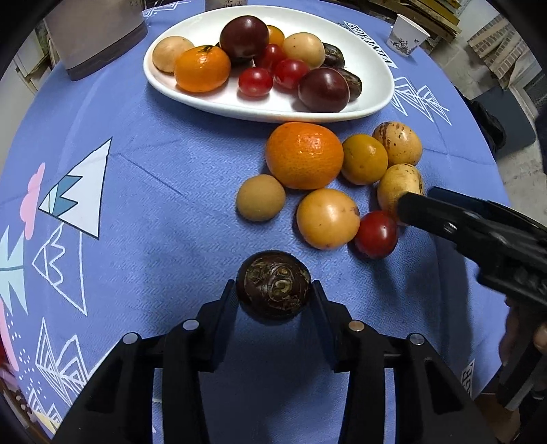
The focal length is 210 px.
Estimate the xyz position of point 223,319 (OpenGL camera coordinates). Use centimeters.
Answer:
(-2.3, -3.8, -8.6)

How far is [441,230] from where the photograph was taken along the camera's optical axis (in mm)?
85

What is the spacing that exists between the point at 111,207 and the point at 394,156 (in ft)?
0.718

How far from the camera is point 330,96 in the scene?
0.123 metres

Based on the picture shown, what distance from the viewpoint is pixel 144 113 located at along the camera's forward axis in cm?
14.2

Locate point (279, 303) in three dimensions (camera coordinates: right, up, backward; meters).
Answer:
(0.002, -0.038, -0.108)

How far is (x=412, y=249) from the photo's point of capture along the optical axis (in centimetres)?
15.2

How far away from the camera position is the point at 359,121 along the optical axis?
17.1 centimetres

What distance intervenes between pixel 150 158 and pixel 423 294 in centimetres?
25.3

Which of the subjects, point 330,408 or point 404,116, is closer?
point 330,408

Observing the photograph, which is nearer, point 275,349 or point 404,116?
point 275,349

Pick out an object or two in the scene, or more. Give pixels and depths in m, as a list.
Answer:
- white plate [376, 99]: 0.145 m
- dark chestnut-like fruit [274, 285]: 0.108 m
- red tomato [376, 234]: 0.122 m

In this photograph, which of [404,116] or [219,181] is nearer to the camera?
[219,181]

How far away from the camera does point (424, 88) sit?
0.221m

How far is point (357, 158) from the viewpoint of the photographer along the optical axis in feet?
0.416

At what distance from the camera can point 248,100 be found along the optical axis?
14.7 cm

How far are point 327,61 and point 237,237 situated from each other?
0.196m
